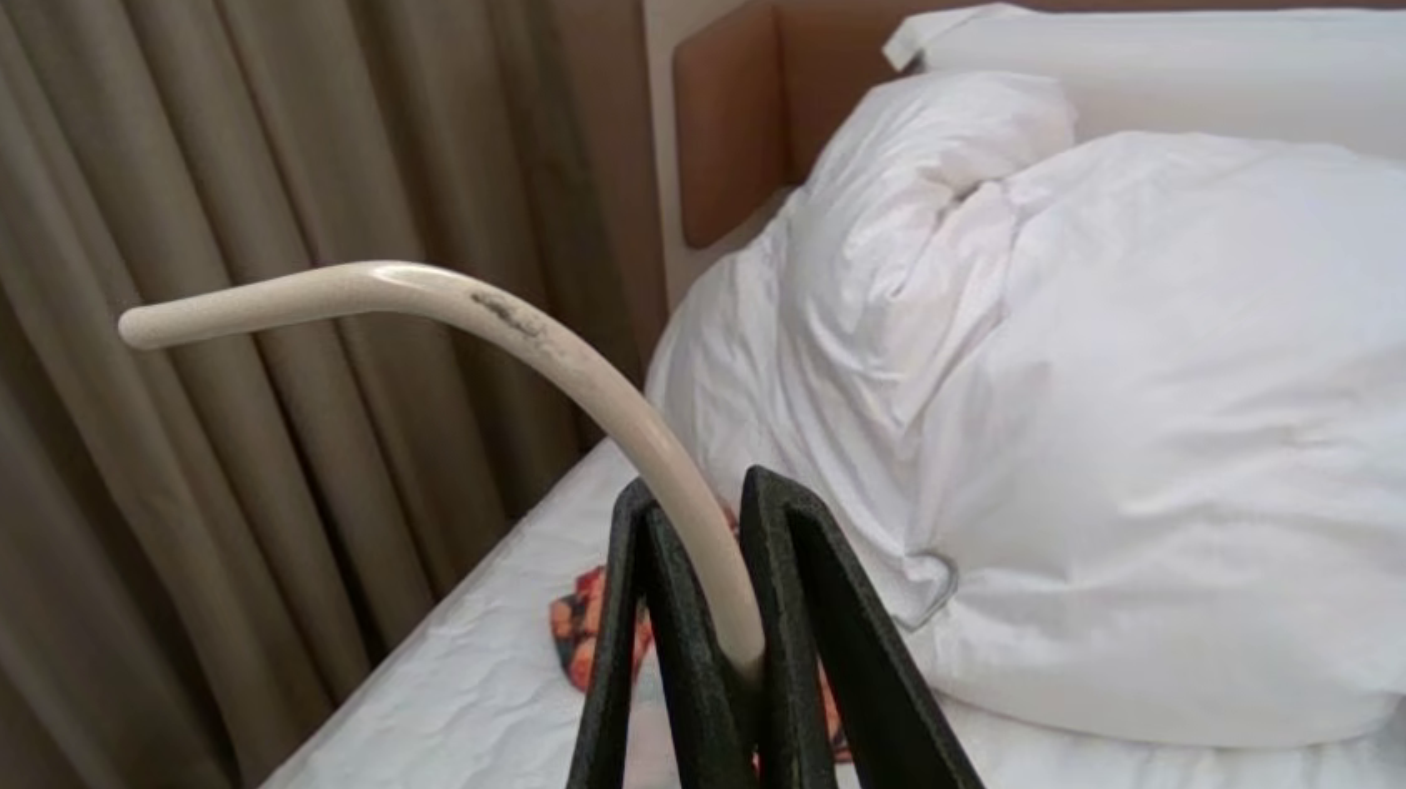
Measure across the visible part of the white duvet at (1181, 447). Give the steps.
Physical span ≈ 57.3 cm
Edges: (1136, 738), (1230, 139)
Apparent span = sqrt((1230 - 1136)^2 + (738 - 139)^2) = 606 px
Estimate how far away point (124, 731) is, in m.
1.790
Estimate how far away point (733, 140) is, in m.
1.621
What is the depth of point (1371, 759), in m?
0.925
